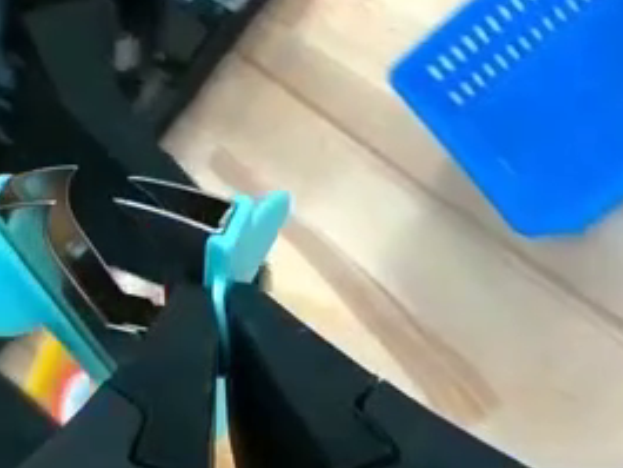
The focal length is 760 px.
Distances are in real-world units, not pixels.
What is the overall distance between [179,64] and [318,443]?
0.483 m

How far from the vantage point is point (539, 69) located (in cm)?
41.6

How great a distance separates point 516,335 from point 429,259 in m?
0.057

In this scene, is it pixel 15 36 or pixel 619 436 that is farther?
pixel 619 436

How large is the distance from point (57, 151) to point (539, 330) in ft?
0.922

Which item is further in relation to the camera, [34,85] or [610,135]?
[610,135]

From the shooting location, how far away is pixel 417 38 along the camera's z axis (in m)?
0.461

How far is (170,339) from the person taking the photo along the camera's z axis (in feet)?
0.276

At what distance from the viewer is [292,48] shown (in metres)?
0.504

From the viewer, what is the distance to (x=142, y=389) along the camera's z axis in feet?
0.236

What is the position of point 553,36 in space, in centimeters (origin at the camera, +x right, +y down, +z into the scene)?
(12.1, -10.2, 41.5)

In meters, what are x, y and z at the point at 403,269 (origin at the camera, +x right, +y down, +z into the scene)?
(0.046, 0.018, 0.422)

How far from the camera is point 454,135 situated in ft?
1.225

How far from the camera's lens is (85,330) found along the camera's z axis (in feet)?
0.415

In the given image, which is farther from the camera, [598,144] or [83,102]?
[598,144]

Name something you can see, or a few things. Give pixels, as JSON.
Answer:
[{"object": "teal stapler remover", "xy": [95, 257]}]

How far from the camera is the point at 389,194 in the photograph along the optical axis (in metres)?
0.439

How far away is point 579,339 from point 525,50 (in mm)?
148
